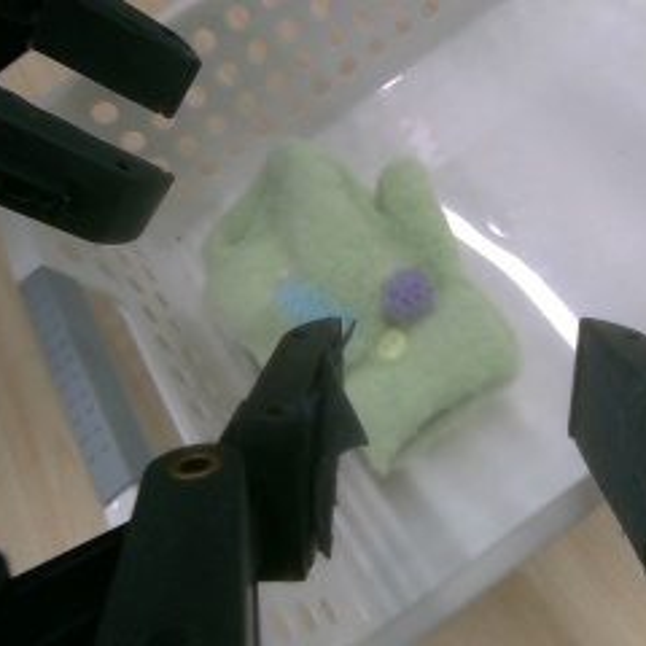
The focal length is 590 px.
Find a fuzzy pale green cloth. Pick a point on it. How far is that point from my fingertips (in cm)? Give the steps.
Where the fingertips would meet: at (451, 357), depth ≈ 11.2 cm
Fuzzy pale green cloth: at (324, 248), depth ≈ 18.1 cm
Forward = object depth - fingertip depth = 18.1 - 11.2 = 6.9 cm
Right of the fingertips ≈ -3.4 cm
Down from the fingertips ≈ -2.9 cm
Straight-line distance = sqrt(forward^2 + right^2 + down^2) = sqrt(6.9^2 + (-3.4)^2 + (-2.9)^2) = 8.2 cm
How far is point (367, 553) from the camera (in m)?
0.203
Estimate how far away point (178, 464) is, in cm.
6.6
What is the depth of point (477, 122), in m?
0.254
